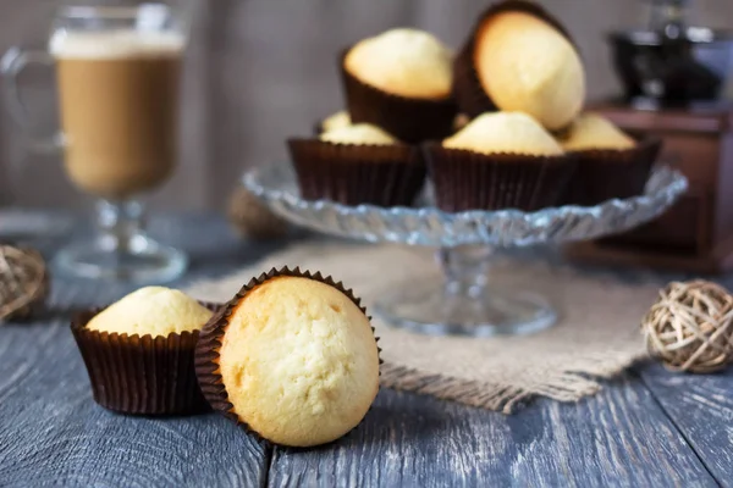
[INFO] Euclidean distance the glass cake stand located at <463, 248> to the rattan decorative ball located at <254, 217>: 203 millimetres
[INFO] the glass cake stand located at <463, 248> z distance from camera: 774 millimetres
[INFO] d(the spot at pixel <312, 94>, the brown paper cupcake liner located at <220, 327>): 596 millimetres
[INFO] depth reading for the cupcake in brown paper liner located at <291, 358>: 592 millimetres
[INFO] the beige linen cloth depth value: 703 millimetres
